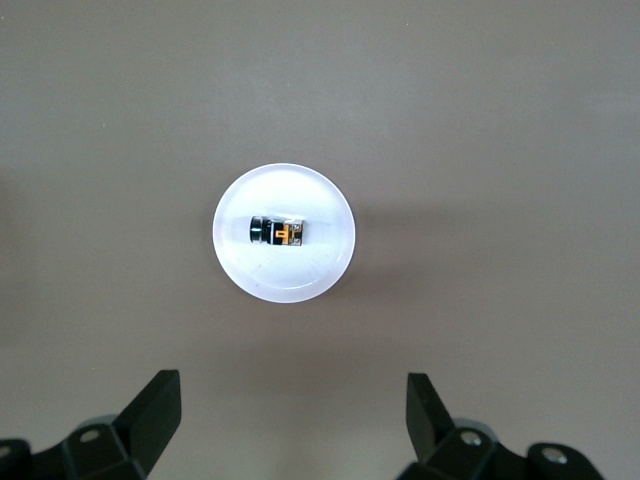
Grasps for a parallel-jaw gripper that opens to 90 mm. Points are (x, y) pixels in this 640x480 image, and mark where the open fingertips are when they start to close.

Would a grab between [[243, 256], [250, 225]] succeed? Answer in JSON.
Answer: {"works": false, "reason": "finger_hits_object"}

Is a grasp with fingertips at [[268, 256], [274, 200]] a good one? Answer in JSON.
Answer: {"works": true}

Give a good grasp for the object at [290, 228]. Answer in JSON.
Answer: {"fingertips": [[276, 248], [278, 211]]}

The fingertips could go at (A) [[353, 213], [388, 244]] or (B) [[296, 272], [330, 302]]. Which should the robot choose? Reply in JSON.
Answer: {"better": "B", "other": "finger_hits_object"}

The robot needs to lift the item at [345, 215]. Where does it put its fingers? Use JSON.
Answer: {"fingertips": [[280, 312], [282, 274]]}

